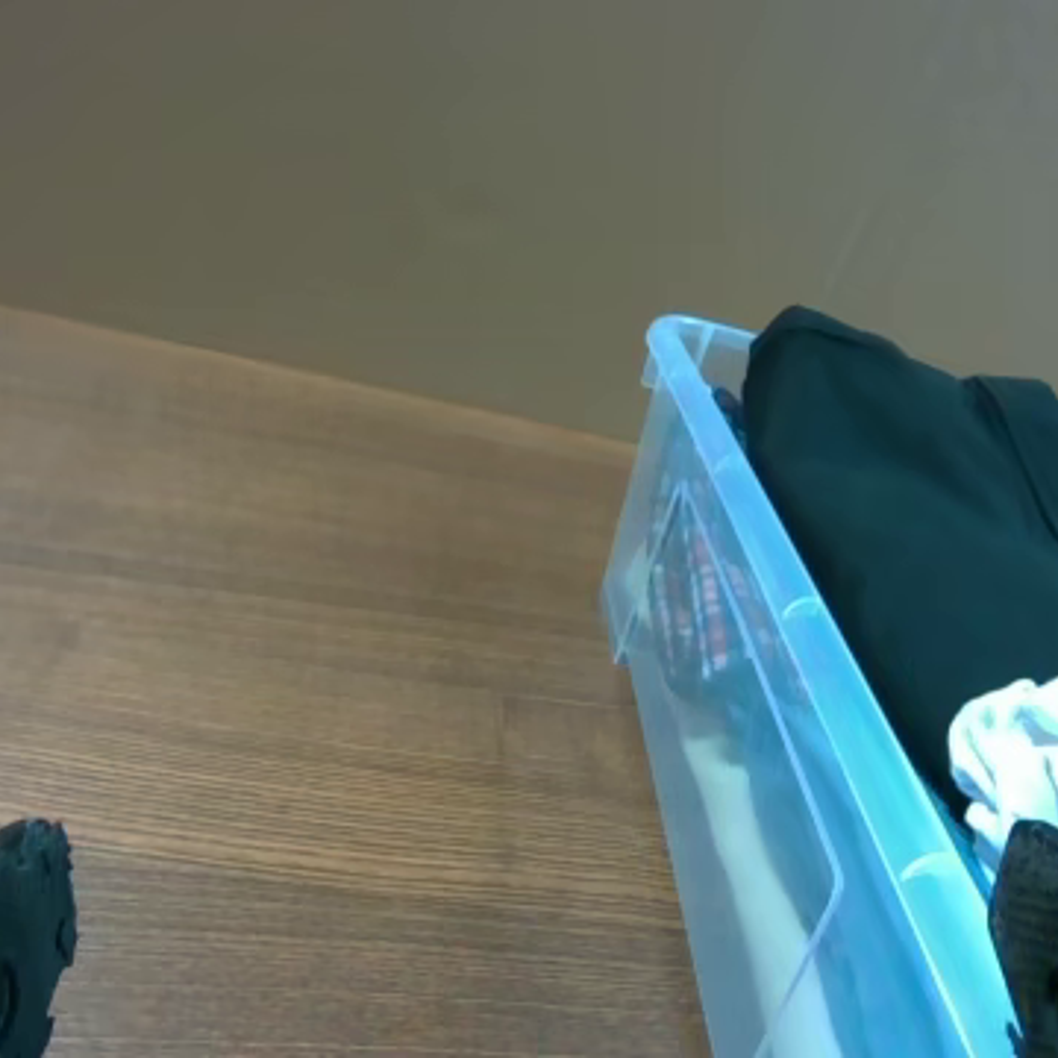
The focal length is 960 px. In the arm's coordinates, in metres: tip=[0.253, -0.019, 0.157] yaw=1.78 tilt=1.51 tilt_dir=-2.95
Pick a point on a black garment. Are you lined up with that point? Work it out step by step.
Black garment: pixel (1003, 574)
Where the gripper would land if lowered vertically: below the picture
Gap right in the picture ~ 0.183 m
Gap up in the picture ~ 0.215 m
Picture right, in the arm's axes = (cos(yaw), sin(yaw)) = (cos(1.78), sin(1.78)) = (-0.208, 0.978)
Picture up, in the arm's axes = (-sin(yaw), cos(yaw)) = (-0.978, -0.208)
Move = gap right * picture right + gap up * picture up = 0.183 * (-0.208, 0.978) + 0.215 * (-0.978, -0.208) = (-0.248, 0.134) m
New position = tip + move = (0.253, -0.019) + (-0.248, 0.134) = (0.005, 0.115) m
Distance to move = sqrt((-0.248)**2 + 0.134**2) = 0.282 m
Lined up (within 0.02 m)? 0.282 >= 0.02, so no
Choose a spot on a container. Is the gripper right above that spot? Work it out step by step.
Container: pixel (836, 912)
Where the gripper would land if lowered vertically: below the picture
Gap right in the picture ~ 0.092 m
Gap up in the picture ~ 0.076 m
Picture right, in the arm's axes = (cos(yaw), sin(yaw)) = (cos(1.78), sin(1.78)) = (-0.208, 0.978)
Picture up, in the arm's axes = (-sin(yaw), cos(yaw)) = (-0.978, -0.208)
Move = gap right * picture right + gap up * picture up = 0.092 * (-0.208, 0.978) + 0.076 * (-0.978, -0.208) = (-0.093, 0.074) m
New position = tip + move = (0.253, -0.019) + (-0.093, 0.074) = (0.160, 0.055) m
Distance to move = sqrt((-0.093)**2 + 0.074**2) = 0.119 m
Lined up (within 0.02 m)? 0.119 >= 0.02, so no
